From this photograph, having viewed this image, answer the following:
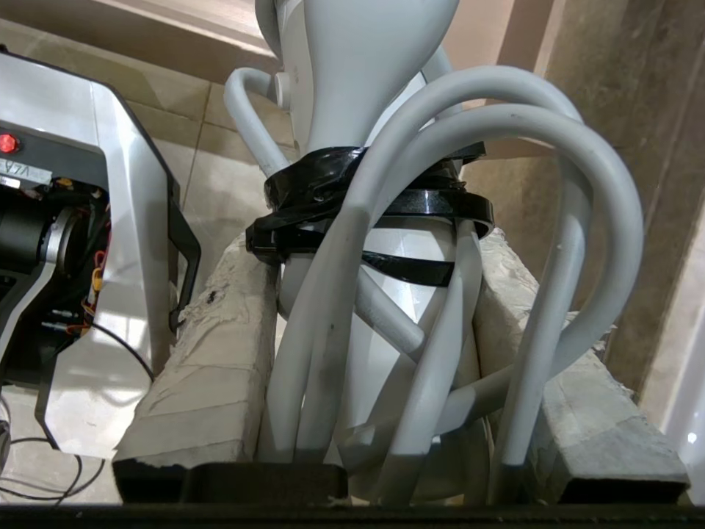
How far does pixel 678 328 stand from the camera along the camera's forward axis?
534mm

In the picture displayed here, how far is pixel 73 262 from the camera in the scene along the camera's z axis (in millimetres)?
742

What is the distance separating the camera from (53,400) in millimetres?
695

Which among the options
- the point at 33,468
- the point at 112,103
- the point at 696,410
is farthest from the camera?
the point at 33,468

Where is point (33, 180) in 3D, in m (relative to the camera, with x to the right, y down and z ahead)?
(-0.456, -0.120, 0.657)

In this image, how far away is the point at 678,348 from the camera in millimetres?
533

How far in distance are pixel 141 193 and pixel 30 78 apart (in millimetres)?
204

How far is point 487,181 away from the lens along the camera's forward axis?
3.220ft

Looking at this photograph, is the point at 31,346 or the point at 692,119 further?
the point at 31,346

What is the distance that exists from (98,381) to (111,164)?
331mm

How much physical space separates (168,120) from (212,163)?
0.114 m

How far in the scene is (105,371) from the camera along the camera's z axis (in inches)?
28.29

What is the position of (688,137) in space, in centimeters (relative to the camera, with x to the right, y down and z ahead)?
(39.4, -14.9, 57.2)

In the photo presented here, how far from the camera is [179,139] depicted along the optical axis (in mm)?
921

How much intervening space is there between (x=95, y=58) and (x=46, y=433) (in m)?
0.656

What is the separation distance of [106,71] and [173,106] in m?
0.131

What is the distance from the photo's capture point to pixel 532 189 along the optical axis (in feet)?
2.796

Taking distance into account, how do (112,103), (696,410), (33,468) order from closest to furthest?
(696,410) → (112,103) → (33,468)

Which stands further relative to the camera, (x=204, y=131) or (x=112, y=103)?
(x=204, y=131)

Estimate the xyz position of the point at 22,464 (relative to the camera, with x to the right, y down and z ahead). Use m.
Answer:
(-0.616, 0.374, 0.853)

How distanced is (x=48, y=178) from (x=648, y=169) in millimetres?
812

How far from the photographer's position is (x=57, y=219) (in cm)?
71.7
